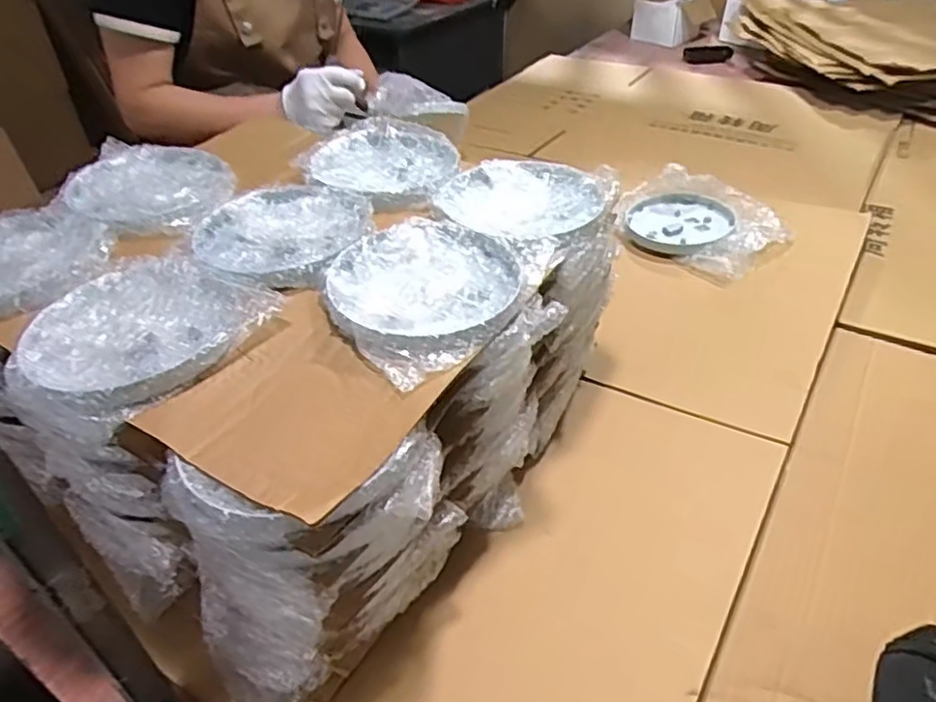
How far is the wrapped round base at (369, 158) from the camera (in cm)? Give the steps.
Edges: (307, 151), (428, 202)
Physical size ≈ 12.3 cm
Size in pixels = √((428 - 307)² + (202 - 151)²) = 131 px
Focal length ≈ 650 px
Depth = focal length × physical size / size in pixels = 650 × 12.3 / 131 = 61.0 cm
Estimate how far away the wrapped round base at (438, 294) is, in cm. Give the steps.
Edges: (367, 362), (504, 243)
Physical size ≈ 12.9 cm
Size in pixels = √((504 - 367)² + (362 - 243)²) = 181 px
Depth = focal length × physical size / size in pixels = 650 × 12.9 / 181 = 46.3 cm
